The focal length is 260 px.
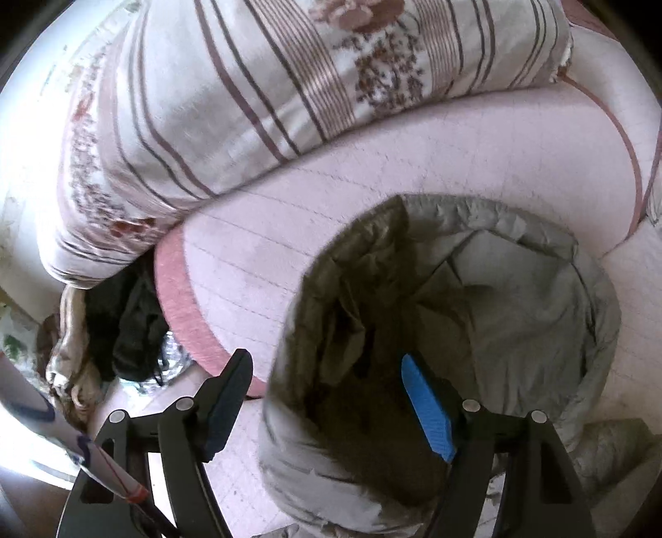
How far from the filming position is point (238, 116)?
0.502 feet

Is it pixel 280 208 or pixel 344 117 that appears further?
pixel 280 208

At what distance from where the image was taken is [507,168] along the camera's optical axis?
6.80 inches

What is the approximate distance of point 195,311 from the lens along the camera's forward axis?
24.4 centimetres

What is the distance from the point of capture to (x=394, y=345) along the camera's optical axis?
0.537 ft

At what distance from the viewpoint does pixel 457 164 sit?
0.181m

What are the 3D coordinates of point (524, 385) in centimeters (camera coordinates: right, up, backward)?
(15.2, -7.8, -13.8)

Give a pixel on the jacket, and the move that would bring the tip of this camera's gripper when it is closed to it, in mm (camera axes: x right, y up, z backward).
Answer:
[455, 311], offset (90, 18, -32)

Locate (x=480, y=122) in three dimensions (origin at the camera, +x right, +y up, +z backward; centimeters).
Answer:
(14.9, 15.6, -17.2)

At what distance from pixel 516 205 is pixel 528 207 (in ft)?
0.059

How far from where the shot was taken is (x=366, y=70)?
13.7 cm

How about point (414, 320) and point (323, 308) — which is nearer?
point (323, 308)

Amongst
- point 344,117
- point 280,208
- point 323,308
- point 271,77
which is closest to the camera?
point 323,308

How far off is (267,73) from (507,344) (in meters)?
0.263

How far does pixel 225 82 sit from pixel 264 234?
0.135 m

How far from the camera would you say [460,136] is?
0.582 feet

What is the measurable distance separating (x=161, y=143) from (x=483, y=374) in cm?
31.2

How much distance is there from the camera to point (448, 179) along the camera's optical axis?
185mm
